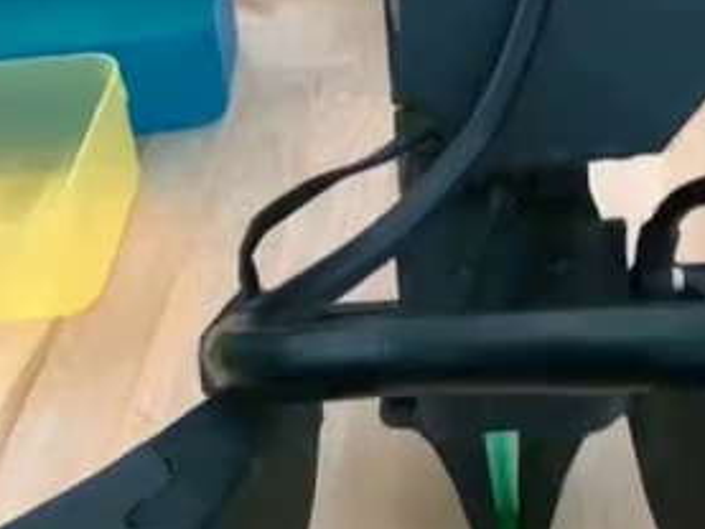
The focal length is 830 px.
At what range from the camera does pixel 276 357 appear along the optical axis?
7.5cm

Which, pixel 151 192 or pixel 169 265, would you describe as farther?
pixel 151 192

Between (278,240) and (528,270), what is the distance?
0.22 meters

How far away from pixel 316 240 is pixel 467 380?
330 mm

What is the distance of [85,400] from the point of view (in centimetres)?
35.0

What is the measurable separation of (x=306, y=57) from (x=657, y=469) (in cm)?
44.8

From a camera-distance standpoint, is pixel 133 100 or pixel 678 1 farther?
pixel 133 100

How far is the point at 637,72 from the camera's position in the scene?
15.2 centimetres

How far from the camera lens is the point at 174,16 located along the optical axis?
0.52 meters

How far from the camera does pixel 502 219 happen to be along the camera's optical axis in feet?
0.62

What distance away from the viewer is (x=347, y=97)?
476 mm

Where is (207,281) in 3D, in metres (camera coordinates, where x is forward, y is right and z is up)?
(0.389, -0.067, -0.007)

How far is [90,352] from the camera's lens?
367mm

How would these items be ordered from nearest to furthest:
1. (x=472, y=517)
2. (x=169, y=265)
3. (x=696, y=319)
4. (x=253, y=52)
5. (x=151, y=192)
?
(x=696, y=319)
(x=472, y=517)
(x=169, y=265)
(x=151, y=192)
(x=253, y=52)

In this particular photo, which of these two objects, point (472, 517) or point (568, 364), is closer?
point (568, 364)

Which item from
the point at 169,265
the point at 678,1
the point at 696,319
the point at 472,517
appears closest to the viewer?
the point at 696,319

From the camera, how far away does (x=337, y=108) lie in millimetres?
471

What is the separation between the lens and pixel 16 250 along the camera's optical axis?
0.35 m

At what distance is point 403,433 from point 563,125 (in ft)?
0.62

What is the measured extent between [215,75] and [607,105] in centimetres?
33.4

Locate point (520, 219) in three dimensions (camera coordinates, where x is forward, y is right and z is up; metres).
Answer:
(0.190, 0.039, 0.011)

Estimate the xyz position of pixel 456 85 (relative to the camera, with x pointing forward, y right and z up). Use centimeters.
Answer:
(15.4, 2.0, 3.4)

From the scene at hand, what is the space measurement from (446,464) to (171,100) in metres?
0.28
